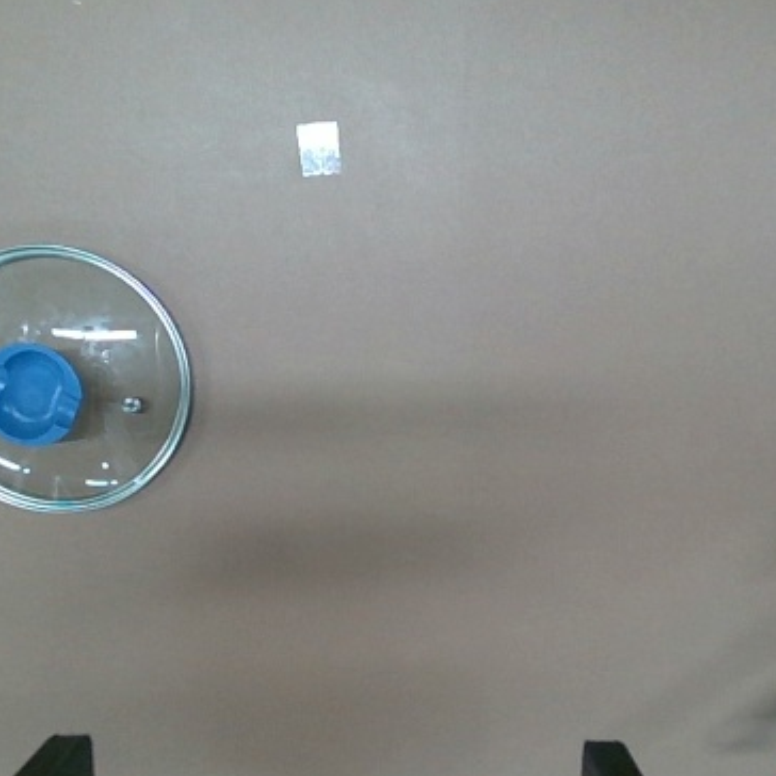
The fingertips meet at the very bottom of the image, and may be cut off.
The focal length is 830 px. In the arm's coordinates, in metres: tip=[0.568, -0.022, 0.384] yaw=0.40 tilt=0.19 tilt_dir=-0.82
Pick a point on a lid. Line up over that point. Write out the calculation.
Lid: pixel (50, 363)
Where the gripper would land: (339, 380)
Gap right in the image ≈ -0.177 m
Gap up in the image ≈ 0.021 m
Image right, in the arm's axes = (cos(yaw), sin(yaw)) = (cos(0.40), sin(0.40)) = (0.921, 0.389)
Image up, in the arm's axes = (-sin(yaw), cos(yaw)) = (-0.389, 0.921)
Move = gap right × image right + gap up × image up = -0.177 × (0.921, 0.389) + 0.021 × (-0.389, 0.921) = (-0.171, -0.050) m
New position = tip + move = (0.568, -0.022) + (-0.171, -0.050) = (0.397, -0.072) m
Length of the move = √((-0.171)² + (-0.050)²) = 0.178 m
Already lined up (within 0.02 m)? 0.178 ≥ 0.02, so no
